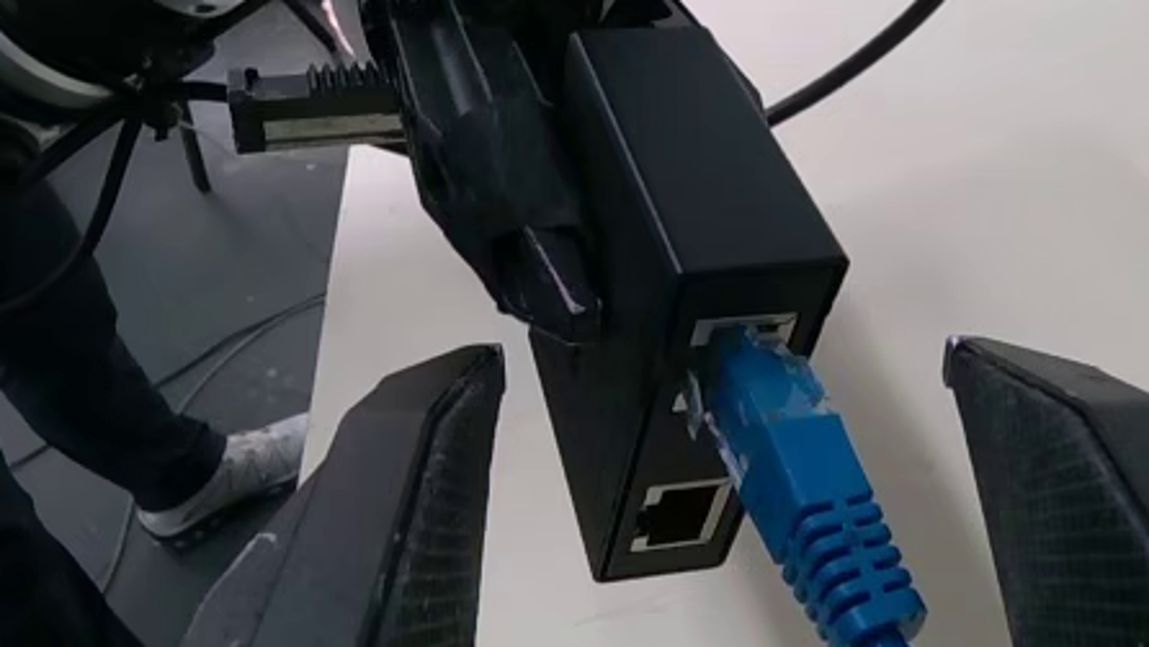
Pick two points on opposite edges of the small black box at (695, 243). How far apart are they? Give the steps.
Real size ~ 7.2 cm
Edge pixels: (657, 572), (718, 50)
Size in pixels = sqrt((718 - 657)**2 + (572 - 50)**2) = 526 px
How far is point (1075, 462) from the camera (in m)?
0.076
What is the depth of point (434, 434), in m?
0.082
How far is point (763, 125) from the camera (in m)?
0.122
